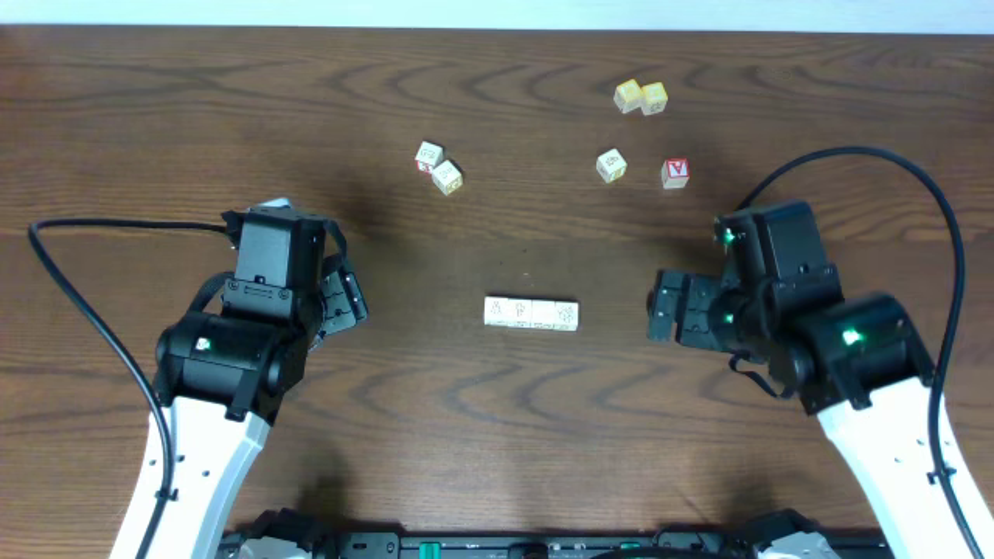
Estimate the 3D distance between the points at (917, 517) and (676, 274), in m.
0.283
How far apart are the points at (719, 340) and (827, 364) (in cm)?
17.6
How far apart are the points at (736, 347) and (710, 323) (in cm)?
4.0
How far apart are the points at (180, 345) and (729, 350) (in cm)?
45.1
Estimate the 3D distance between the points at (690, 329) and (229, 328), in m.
0.385
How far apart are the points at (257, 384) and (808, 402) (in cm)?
37.2
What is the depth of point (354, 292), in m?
0.666
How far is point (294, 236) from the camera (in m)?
0.518
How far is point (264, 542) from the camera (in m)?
0.665
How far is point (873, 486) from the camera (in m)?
0.459
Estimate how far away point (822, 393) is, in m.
0.468
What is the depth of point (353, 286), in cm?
66.5
